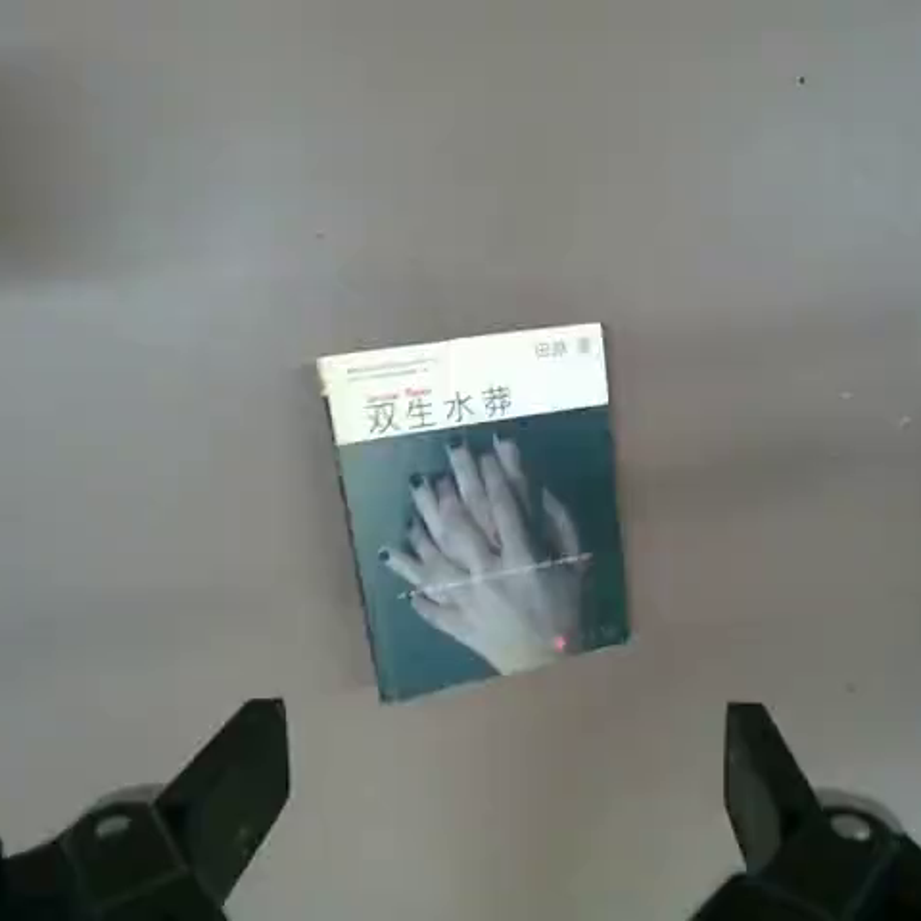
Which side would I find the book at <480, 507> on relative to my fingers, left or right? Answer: left
